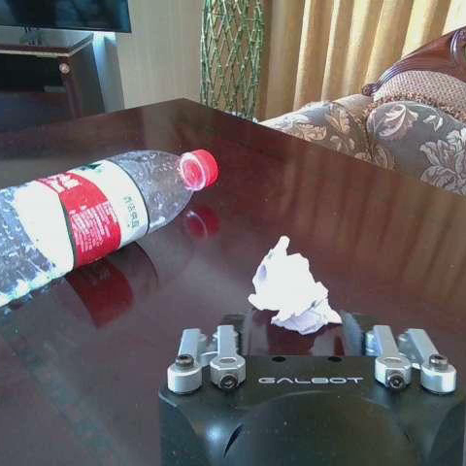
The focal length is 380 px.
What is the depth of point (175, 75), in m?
2.56
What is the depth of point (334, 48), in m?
2.17
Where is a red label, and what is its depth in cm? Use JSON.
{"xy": [94, 216], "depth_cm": 23.7}
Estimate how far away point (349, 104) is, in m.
1.46
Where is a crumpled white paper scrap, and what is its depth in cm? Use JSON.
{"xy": [292, 289], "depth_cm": 23.4}
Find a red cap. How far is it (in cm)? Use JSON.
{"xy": [197, 168], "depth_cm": 32.1}
